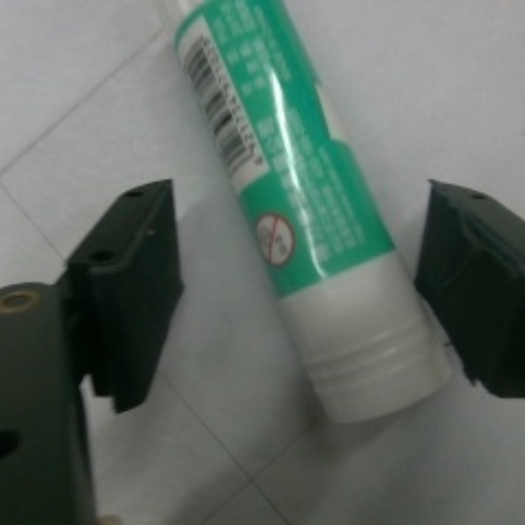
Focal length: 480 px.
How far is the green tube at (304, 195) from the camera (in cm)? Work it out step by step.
Real span ≈ 2.3 cm
Endpoints: (247, 222), (359, 171)
Span in pixels = √((359 − 247)² + (222 − 171)²) = 123 px
Depth = focal length × real span ÷ span in pixels = 480 × 2.3 ÷ 123 = 9.0 cm
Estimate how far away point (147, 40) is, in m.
0.114
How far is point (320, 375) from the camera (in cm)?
8.8
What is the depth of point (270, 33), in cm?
8.8
